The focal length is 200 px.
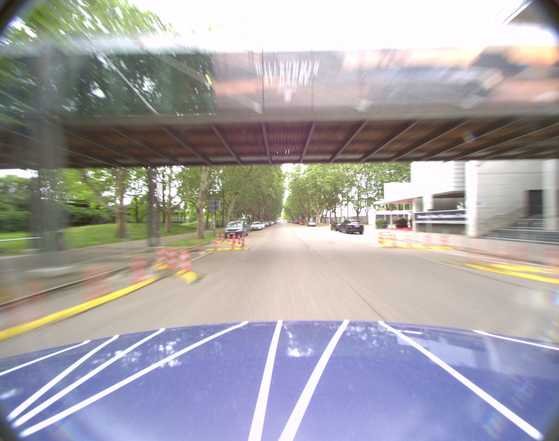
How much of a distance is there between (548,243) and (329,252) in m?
13.5

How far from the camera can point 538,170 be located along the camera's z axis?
15386 mm

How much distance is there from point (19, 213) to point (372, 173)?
69.3 meters

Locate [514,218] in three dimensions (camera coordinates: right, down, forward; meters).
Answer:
(18.40, -0.31, 15.46)

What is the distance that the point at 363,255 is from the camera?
9.11 m

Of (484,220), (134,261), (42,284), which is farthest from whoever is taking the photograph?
(484,220)

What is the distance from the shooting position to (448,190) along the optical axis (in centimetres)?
1915

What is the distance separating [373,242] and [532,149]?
902 centimetres

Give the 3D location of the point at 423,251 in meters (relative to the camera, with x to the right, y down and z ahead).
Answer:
(7.90, 1.59, 10.86)

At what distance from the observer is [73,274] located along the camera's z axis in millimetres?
6980

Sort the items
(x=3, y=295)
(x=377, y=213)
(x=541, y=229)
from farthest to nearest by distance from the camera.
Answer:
(x=377, y=213), (x=541, y=229), (x=3, y=295)

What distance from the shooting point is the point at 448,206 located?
2490 centimetres

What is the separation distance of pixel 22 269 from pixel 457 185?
2937 centimetres

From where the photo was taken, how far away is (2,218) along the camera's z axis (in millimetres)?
20746

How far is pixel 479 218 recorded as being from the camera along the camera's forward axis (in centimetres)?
1547

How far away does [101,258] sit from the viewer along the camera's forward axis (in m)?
9.88

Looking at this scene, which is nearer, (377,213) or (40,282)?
(40,282)

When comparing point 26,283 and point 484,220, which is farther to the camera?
point 484,220

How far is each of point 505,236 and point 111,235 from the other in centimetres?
3374

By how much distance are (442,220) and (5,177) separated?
4967 cm

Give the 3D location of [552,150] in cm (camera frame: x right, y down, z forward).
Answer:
(1309, -349, 944)

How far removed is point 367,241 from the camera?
15614 millimetres
